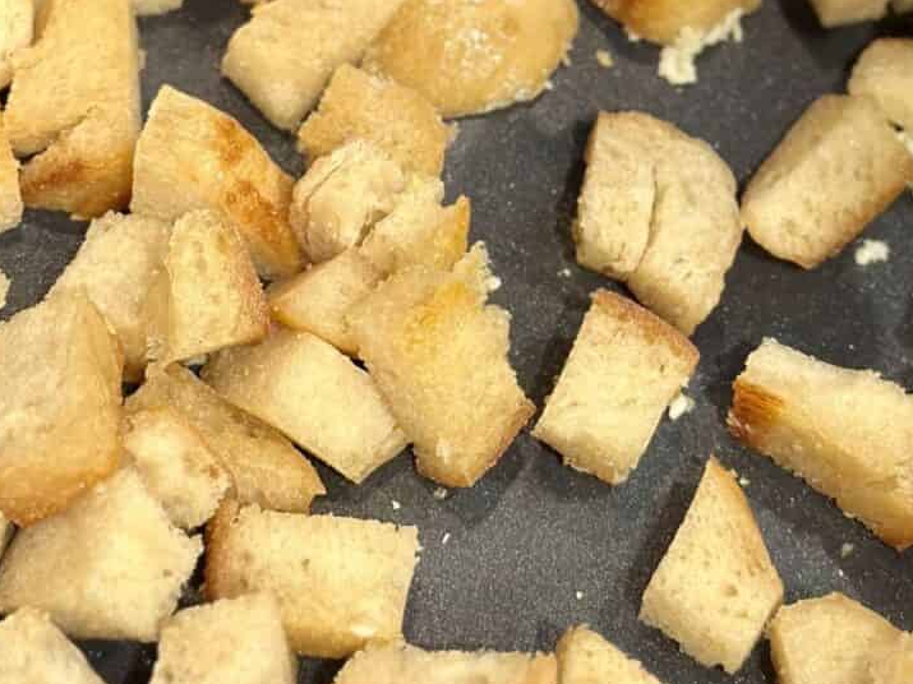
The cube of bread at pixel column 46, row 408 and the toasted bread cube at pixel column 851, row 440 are 11.6 centimeters apart.
